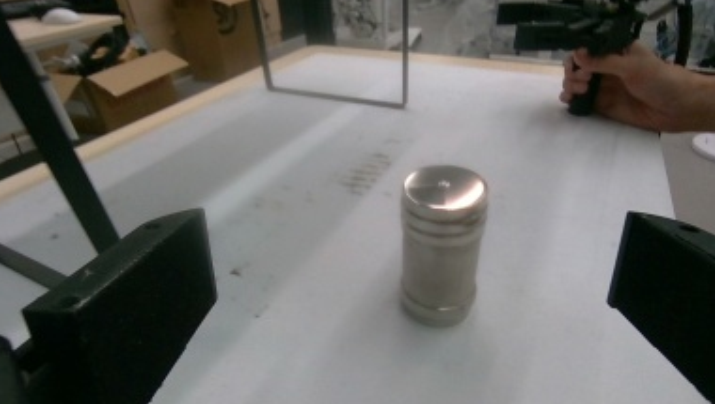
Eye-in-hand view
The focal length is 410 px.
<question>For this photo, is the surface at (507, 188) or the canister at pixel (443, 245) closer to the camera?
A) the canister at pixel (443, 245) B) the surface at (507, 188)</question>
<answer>A) the canister at pixel (443, 245)</answer>
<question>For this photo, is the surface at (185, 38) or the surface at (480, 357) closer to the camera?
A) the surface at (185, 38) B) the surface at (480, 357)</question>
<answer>B) the surface at (480, 357)</answer>
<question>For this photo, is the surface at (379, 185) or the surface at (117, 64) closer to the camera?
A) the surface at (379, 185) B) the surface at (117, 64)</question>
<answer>A) the surface at (379, 185)</answer>
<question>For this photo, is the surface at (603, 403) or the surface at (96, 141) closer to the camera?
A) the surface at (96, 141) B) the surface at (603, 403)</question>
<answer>B) the surface at (603, 403)</answer>
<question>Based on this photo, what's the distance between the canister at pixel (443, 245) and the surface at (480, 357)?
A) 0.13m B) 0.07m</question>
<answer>B) 0.07m</answer>
